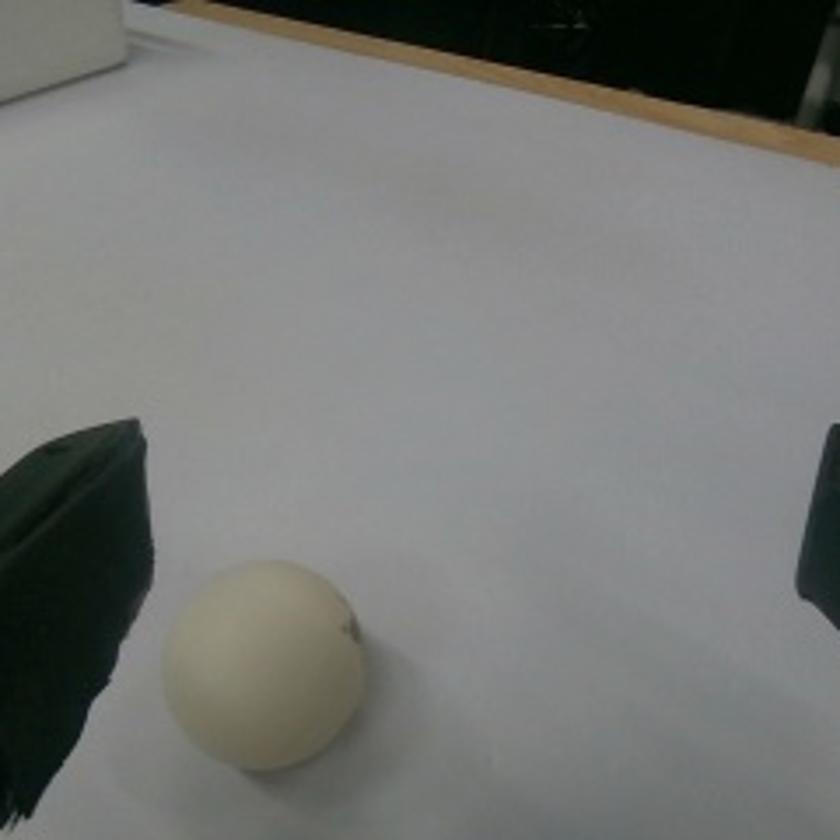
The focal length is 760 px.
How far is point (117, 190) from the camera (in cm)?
36.7
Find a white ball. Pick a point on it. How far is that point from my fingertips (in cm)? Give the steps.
Where the fingertips would meet: at (457, 477), depth ≈ 11.2 cm
White ball: at (260, 656), depth ≈ 14.4 cm
Forward = object depth − fingertip depth = 14.4 − 11.2 = 3.2 cm
Right of the fingertips ≈ -3.5 cm
Down from the fingertips ≈ 3.6 cm
Total distance = √(forward² + right² + down²) = √(3.2² + (-3.5)² + 3.6²) = 6.0 cm
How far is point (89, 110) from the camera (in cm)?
44.6
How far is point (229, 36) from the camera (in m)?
0.553
